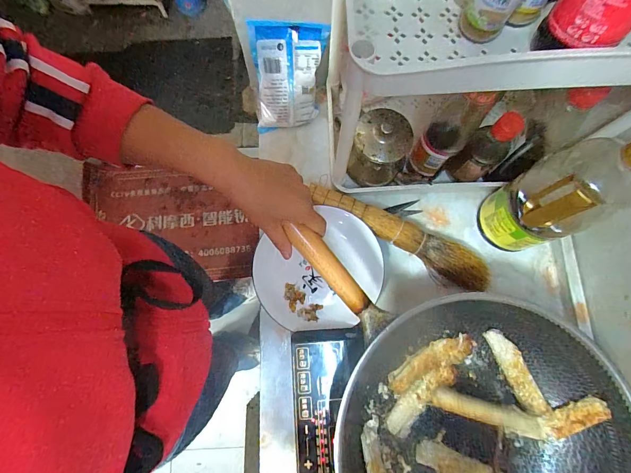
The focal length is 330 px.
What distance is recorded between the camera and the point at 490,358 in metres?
0.432

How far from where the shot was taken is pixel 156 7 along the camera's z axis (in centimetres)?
150.1

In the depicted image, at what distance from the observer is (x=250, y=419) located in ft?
3.559

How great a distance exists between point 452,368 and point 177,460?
111.5 centimetres

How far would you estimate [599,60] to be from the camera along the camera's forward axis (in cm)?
25.9

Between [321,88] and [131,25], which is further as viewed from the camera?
[131,25]

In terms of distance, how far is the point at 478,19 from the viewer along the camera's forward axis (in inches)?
11.14

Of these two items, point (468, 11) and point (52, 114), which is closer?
point (52, 114)

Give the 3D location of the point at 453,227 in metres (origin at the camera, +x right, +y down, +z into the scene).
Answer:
(0.228, -0.015, 0.539)

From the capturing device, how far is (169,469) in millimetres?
1099

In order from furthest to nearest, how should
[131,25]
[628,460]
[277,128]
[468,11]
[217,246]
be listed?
[131,25] → [217,246] → [277,128] → [628,460] → [468,11]

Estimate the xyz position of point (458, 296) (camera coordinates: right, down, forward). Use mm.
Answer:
(166, 70, 378)

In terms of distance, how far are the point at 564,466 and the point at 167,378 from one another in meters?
0.466

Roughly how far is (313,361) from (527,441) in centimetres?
28.8

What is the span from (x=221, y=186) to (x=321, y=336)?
0.833 feet

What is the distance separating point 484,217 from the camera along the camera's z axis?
501 mm

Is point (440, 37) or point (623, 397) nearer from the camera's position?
point (440, 37)

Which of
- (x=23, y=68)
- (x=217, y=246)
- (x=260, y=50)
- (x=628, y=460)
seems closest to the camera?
(x=23, y=68)

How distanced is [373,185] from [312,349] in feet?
0.867

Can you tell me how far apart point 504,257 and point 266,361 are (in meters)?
0.409

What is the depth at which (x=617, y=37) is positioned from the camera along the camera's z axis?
0.842 ft

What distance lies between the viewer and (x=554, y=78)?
0.275m

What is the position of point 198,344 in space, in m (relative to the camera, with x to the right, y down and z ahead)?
(-0.134, 0.125, 0.377)
